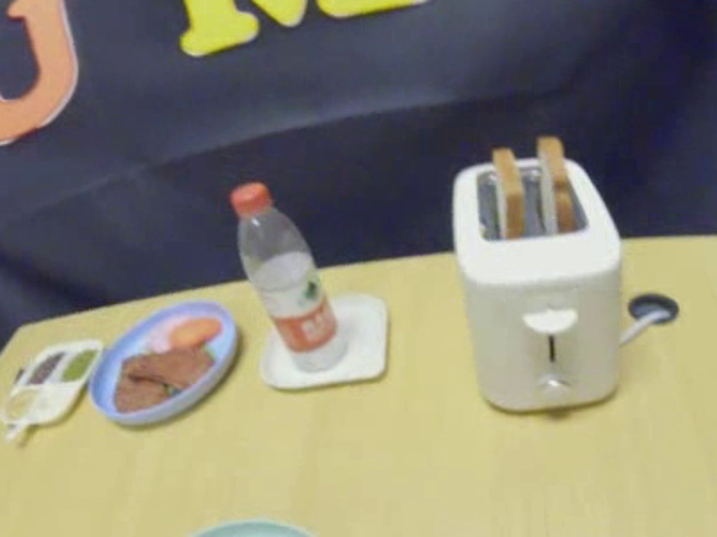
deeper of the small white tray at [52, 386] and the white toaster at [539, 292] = small white tray
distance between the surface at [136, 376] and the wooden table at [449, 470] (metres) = 0.397
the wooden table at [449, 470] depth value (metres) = 0.439
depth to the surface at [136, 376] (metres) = 0.636
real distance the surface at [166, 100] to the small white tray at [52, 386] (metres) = 0.476
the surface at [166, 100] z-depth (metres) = 0.777
